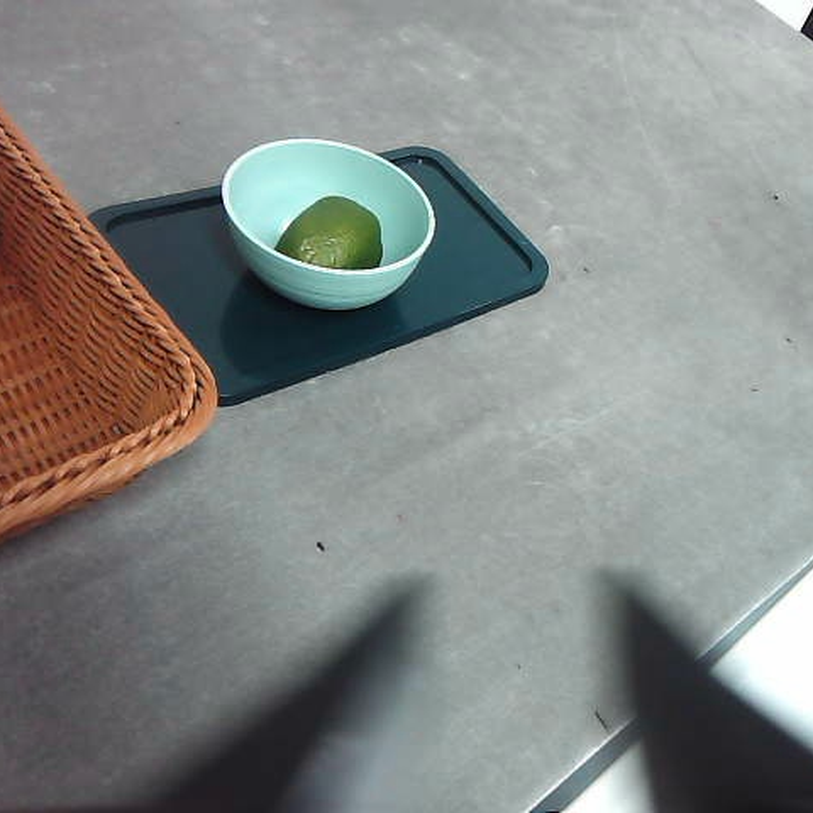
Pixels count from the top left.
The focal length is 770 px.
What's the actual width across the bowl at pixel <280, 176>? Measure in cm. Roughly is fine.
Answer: Probably around 12 centimetres.
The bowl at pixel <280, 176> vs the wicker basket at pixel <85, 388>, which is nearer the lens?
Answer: The wicker basket, I think.
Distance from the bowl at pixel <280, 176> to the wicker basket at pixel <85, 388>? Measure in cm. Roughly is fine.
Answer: Somewhere around 18 centimetres.
